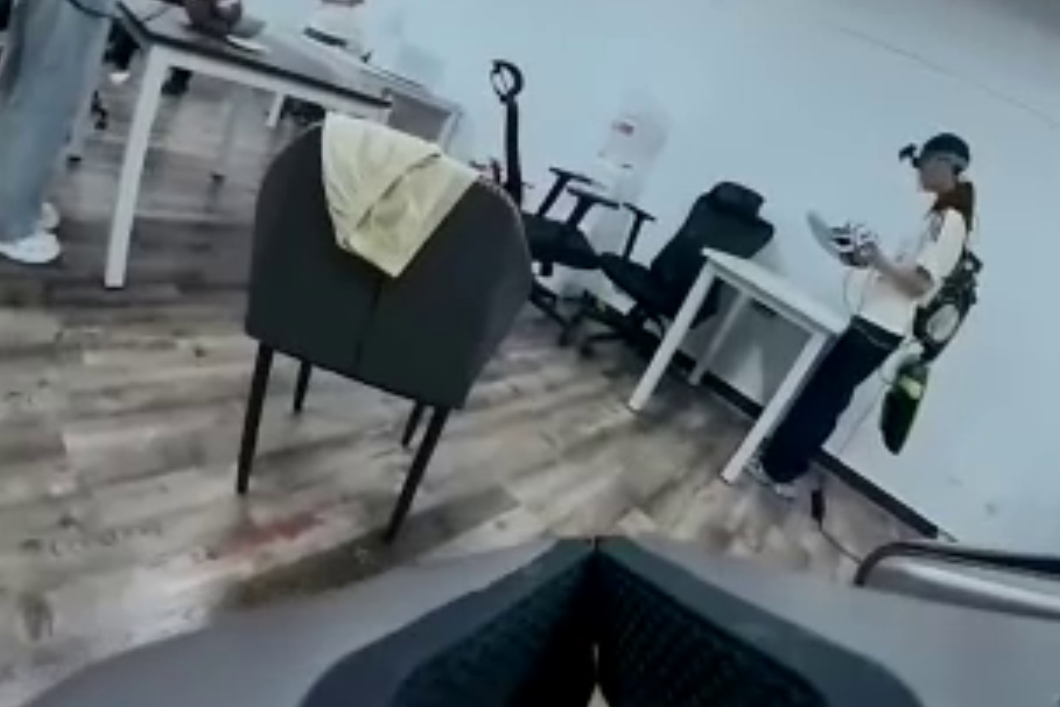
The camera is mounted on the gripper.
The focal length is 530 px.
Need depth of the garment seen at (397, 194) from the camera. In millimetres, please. Somewhere near 616 millimetres.
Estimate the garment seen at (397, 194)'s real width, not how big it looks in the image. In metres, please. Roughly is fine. Best guess: 0.17 metres.
